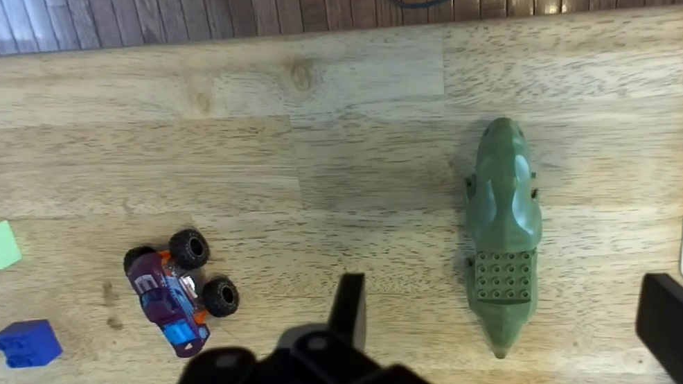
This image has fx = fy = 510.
(1) How wide is the tyre at [188, 245] from the gripper's point of view? Use a full sentence.
Solution: The real width of the tyre at [188, 245] is roughly 2.5 cm.
(2) depth of the green toy dinosaur
Use a full sentence.
Solution: The picture puts the green toy dinosaur at a depth of 27.4 cm.
(3) What is the true 3D distance from the tyre at [188, 245] to the green toy dinosaur at [505, 227]? Use a full sentence.
Solution: As the crow flies, the tyre at [188, 245] to the green toy dinosaur at [505, 227] is 21.3 cm.
(4) Tell me how wide the green toy dinosaur is. Use a full sentence.
Solution: The physical width of the green toy dinosaur comes out to 3.8 cm.
